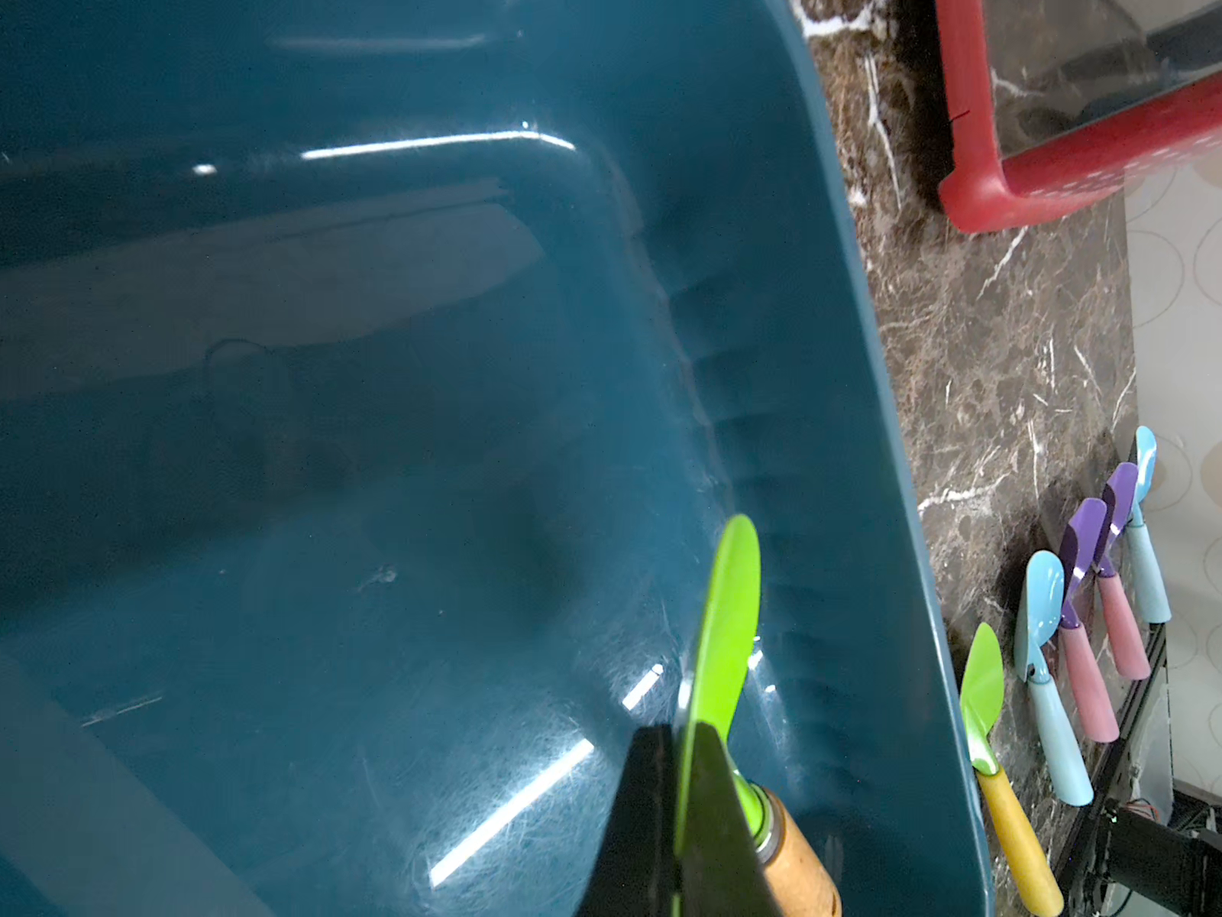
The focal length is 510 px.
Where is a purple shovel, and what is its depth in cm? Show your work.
Location: (1084, 529)
Edge pixels: (1079, 508), (1091, 739)
Apparent size = sqrt((1091 - 1079)**2 + (739 - 508)**2) = 231 px
Physical size ~ 20.0 cm
Depth = focal length * physical size / apparent size = 510 * 20.0 / 231 = 44.2 cm
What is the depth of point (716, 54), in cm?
12.2
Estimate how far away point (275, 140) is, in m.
0.110
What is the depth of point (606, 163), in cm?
15.3
